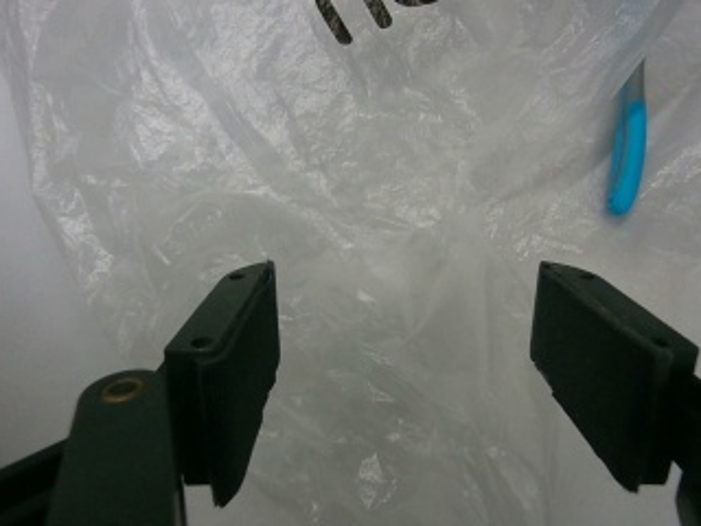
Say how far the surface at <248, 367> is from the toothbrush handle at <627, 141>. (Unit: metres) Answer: about 0.165 metres
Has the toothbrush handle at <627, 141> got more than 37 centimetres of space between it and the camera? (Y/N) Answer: N
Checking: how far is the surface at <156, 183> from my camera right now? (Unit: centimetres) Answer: about 18.1 centimetres
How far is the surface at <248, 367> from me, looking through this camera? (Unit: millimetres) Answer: about 81 millimetres
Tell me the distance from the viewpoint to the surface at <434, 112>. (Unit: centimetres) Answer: about 19.0 centimetres
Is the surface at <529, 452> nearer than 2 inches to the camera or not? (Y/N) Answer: N
